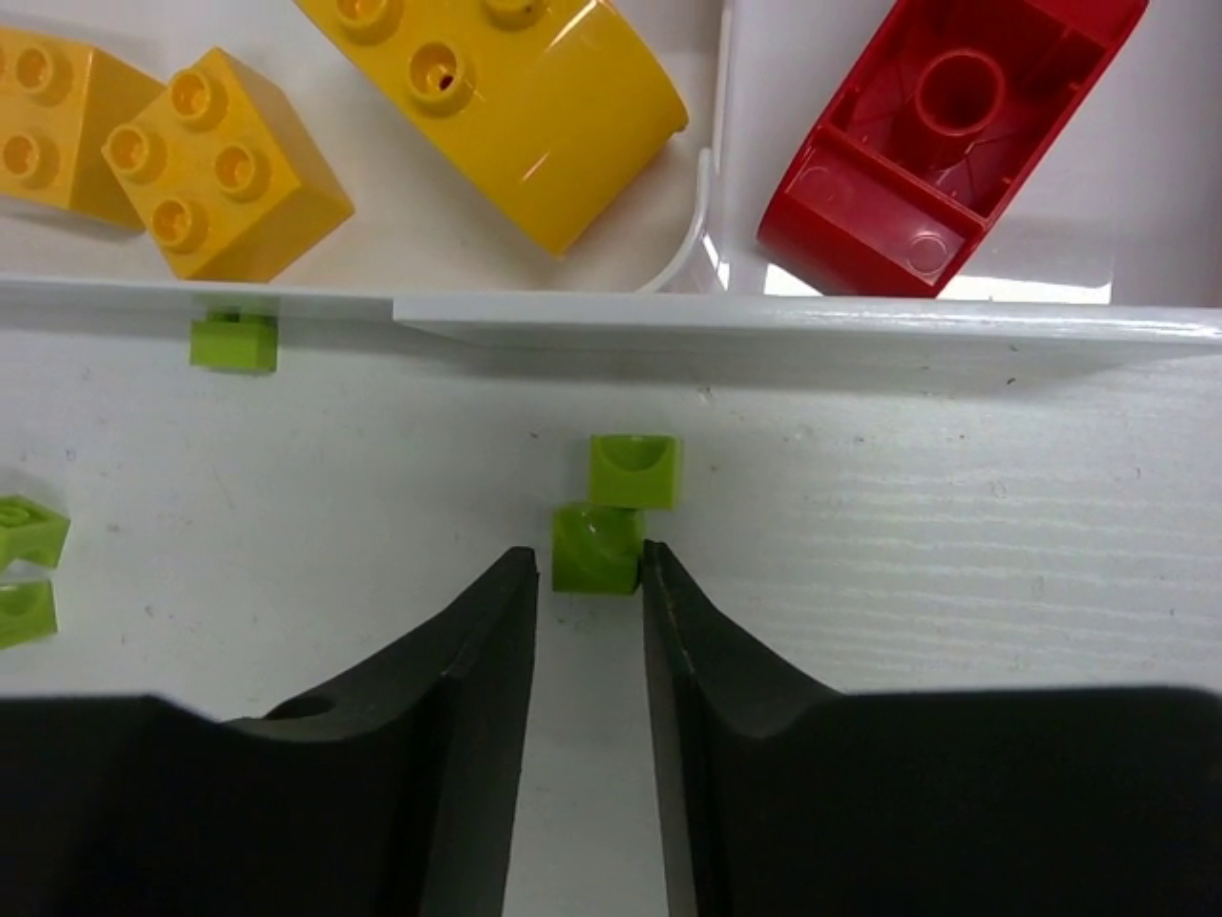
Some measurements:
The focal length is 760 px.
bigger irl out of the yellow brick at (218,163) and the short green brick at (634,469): the yellow brick
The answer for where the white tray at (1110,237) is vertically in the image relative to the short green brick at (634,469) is up.
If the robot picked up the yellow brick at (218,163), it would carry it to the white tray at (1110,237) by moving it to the right in the frame.
